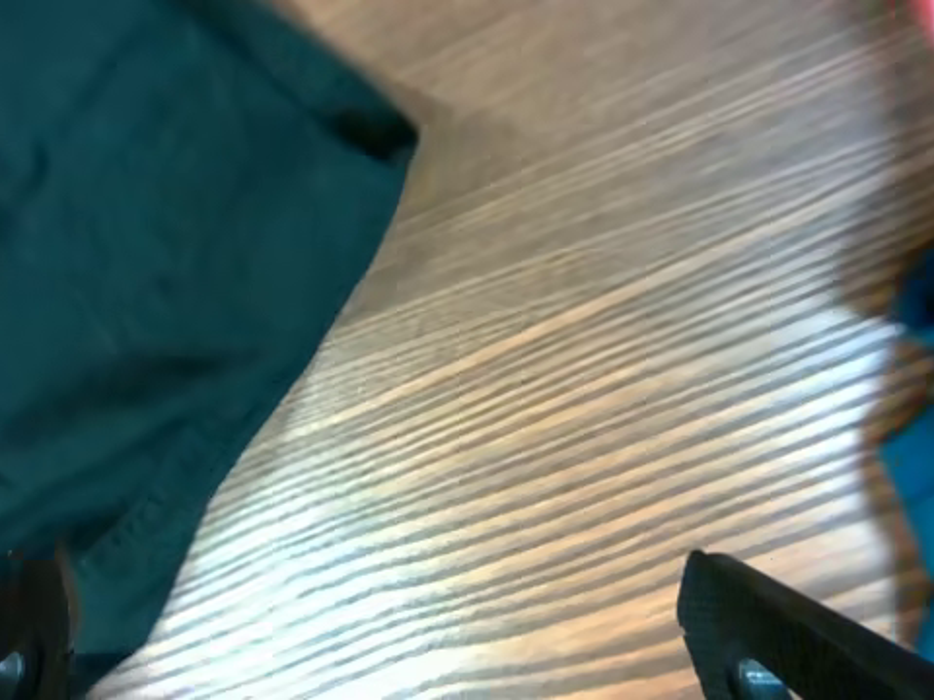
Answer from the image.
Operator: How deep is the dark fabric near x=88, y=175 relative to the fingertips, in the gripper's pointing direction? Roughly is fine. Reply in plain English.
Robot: Around 0.16 meters to go.
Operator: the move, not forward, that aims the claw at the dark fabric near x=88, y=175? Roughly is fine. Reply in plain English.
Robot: Shift 0.11 meters to the left and 0.03 meters up.
